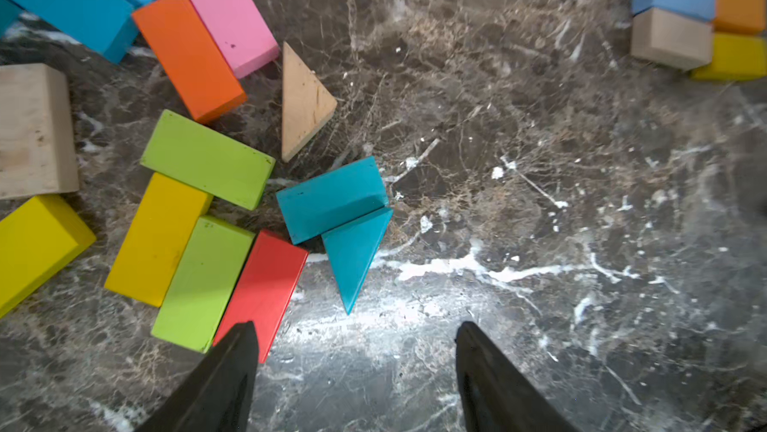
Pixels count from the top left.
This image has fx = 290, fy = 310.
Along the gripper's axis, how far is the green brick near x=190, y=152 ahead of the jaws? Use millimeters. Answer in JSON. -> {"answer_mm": 77}
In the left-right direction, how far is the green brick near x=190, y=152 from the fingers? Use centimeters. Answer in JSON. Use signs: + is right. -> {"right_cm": -8.6}
